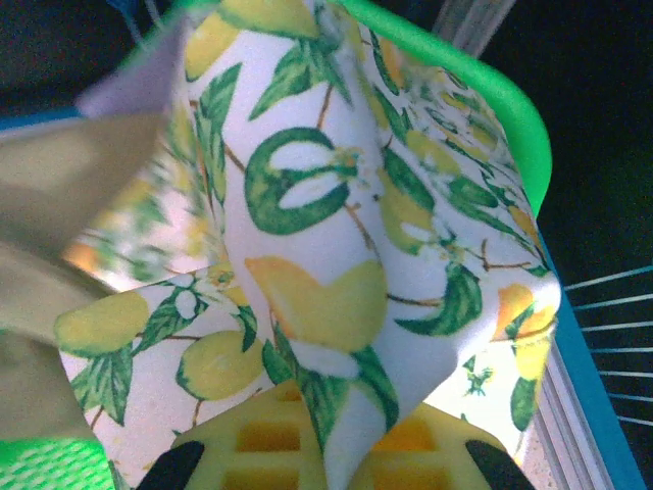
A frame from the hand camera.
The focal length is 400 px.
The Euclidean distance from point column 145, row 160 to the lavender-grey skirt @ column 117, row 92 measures 4.2cm.
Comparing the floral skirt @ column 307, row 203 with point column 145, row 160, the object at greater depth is point column 145, row 160.
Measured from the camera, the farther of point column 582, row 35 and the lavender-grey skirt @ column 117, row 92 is point column 582, row 35.
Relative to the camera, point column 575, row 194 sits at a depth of 30.0cm.
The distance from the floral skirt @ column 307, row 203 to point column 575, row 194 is 30.2cm.
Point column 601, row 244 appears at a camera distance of 28.9cm.
